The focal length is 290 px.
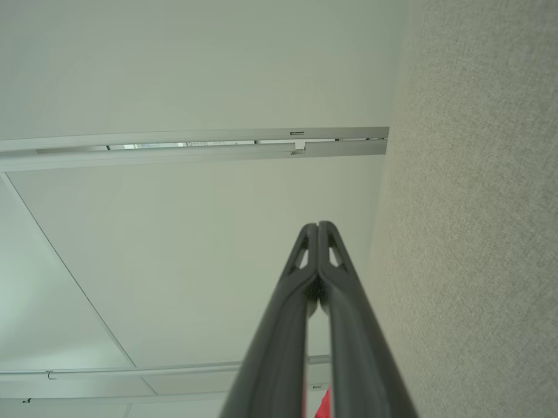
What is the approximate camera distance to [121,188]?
762 mm

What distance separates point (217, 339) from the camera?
1113 millimetres

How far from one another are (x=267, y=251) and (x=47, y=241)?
0.60 m

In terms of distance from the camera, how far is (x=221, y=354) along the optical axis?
3.820 ft

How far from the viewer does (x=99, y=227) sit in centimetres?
81.2

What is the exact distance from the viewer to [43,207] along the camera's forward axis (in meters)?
0.78

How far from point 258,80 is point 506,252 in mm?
613

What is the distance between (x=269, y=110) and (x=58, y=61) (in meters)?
0.44

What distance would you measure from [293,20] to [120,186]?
567 millimetres

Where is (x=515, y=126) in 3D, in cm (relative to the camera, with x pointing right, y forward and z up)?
(13.3, 14.7, 4.7)

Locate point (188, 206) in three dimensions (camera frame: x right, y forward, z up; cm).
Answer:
(-24.0, 80.0, 0.5)

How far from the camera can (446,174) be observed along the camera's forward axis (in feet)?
0.72

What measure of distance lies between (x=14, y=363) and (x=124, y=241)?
846 millimetres

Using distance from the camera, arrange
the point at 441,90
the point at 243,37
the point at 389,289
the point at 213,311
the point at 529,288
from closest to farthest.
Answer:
the point at 529,288 < the point at 441,90 < the point at 389,289 < the point at 243,37 < the point at 213,311

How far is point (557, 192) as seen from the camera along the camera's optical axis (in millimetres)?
123

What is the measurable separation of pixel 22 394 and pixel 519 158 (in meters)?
1.90

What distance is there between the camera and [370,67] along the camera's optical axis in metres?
0.63

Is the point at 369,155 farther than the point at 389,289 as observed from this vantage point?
Yes

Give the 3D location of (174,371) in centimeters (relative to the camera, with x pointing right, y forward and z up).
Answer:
(-41.9, 119.1, -65.6)

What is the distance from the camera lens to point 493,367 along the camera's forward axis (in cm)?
17.1

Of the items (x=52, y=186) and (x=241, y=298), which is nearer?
(x=52, y=186)

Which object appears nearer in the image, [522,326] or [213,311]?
[522,326]

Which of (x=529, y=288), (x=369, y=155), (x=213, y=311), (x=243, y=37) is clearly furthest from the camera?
(x=213, y=311)
